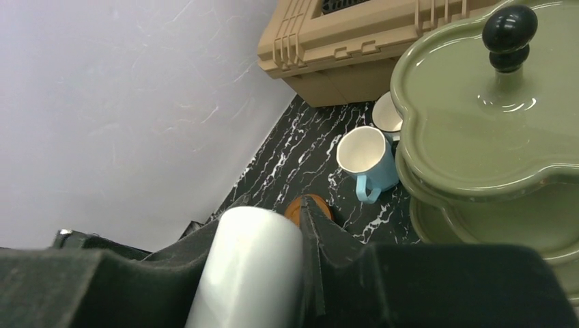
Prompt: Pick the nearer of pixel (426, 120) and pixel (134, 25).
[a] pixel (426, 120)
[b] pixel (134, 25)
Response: a

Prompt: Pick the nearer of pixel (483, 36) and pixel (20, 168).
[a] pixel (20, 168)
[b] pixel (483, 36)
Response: b

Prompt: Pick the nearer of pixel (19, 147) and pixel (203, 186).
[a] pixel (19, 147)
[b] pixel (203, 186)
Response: a

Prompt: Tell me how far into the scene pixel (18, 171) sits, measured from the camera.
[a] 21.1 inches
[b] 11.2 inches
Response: a

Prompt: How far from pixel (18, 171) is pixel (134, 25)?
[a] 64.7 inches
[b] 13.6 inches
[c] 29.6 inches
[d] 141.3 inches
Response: b

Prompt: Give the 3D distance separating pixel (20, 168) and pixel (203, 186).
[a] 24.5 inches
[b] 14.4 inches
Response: b

